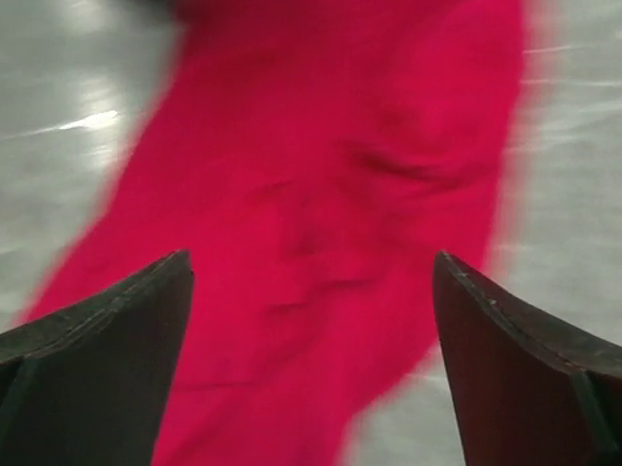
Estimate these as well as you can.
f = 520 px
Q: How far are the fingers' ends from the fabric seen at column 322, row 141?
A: roughly 21.1 centimeters
